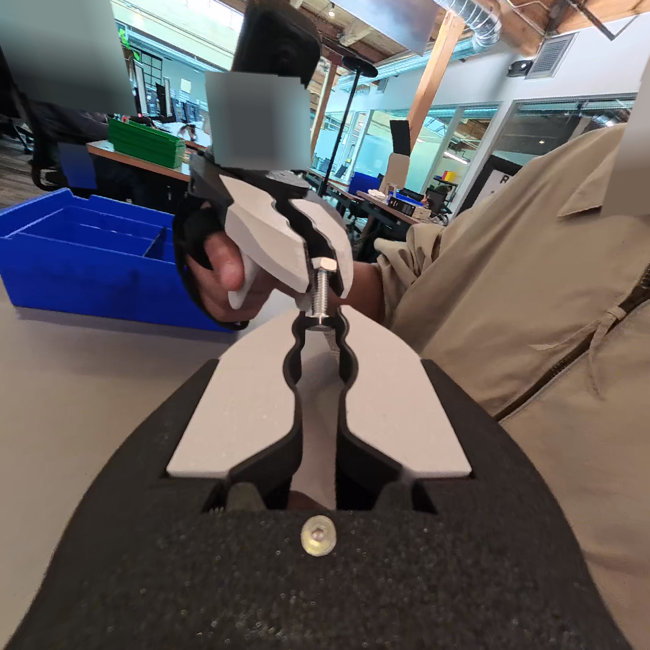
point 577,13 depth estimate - 326 cm
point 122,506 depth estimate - 6 cm
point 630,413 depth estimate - 22 cm
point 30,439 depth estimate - 24 cm
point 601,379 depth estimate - 24 cm
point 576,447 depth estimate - 24 cm
